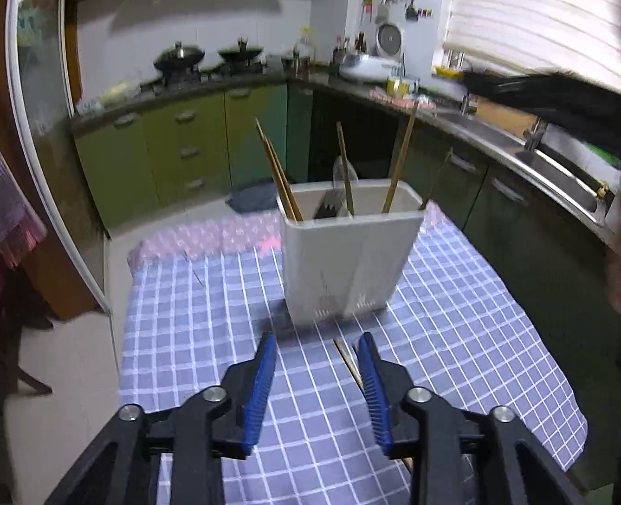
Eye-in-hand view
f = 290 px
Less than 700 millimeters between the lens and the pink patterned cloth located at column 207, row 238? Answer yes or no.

Yes

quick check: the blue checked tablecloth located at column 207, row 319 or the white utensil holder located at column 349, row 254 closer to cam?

white utensil holder

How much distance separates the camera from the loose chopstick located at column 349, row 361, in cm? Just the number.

31.1

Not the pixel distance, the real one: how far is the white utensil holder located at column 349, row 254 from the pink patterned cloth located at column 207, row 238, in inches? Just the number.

11.1

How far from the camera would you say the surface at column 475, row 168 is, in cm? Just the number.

76.8

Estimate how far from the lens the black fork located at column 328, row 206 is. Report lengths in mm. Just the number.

300

